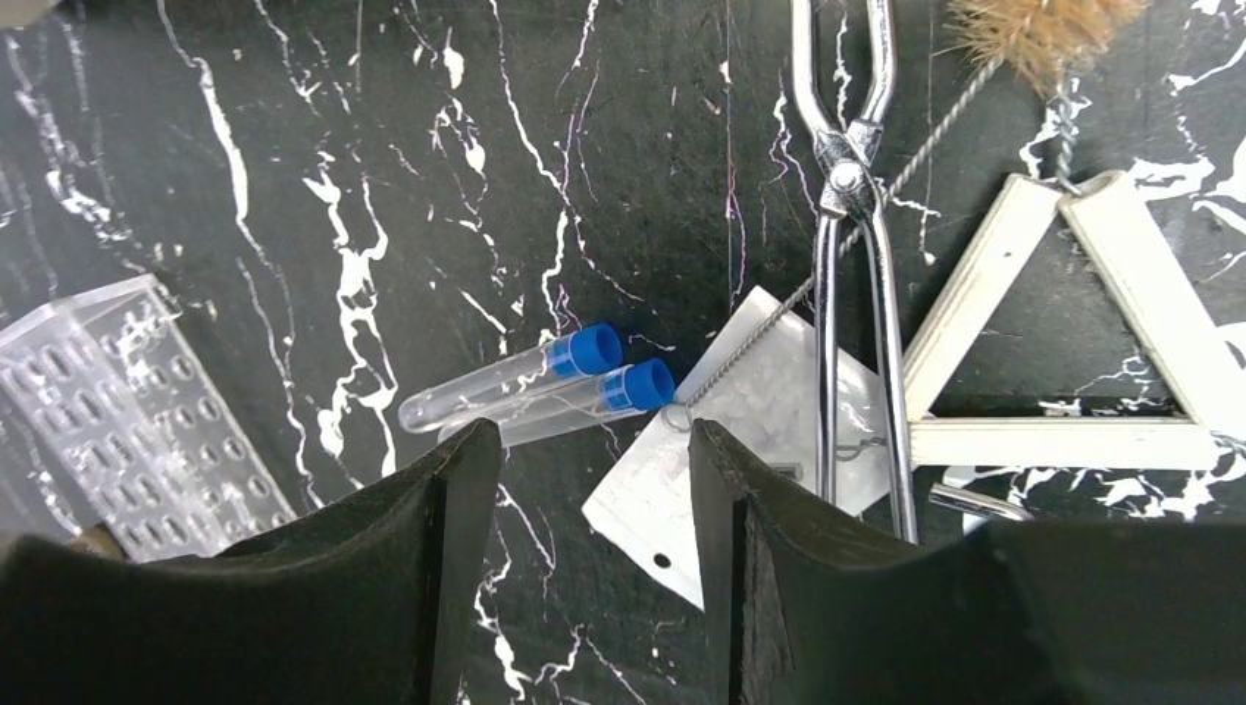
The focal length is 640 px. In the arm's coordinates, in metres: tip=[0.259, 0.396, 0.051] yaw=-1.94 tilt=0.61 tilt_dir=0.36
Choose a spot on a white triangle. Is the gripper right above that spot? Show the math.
White triangle: at (1118, 234)
Going straight down, the gripper lands at: (627, 394)
Gap right in the picture ≈ 0.094 m
Gap up in the picture ≈ 0.053 m
Picture right, in the arm's axes = (cos(yaw), sin(yaw)) = (cos(-1.94), sin(-1.94)) = (-0.361, -0.933)
Picture up, in the arm's axes = (-sin(yaw), cos(yaw)) = (0.933, -0.361)
Move = gap right · picture right + gap up · picture up = 0.094 · (-0.361, -0.933) + 0.053 · (0.933, -0.361) = (0.016, -0.107) m
Goal = tip + move = (0.259, 0.396) + (0.016, -0.107) = (0.275, 0.289) m
Distance to move = √(0.016² + (-0.107)²) = 0.108 m
Lined up (within 0.02 m)? 0.108 ≥ 0.02, so no
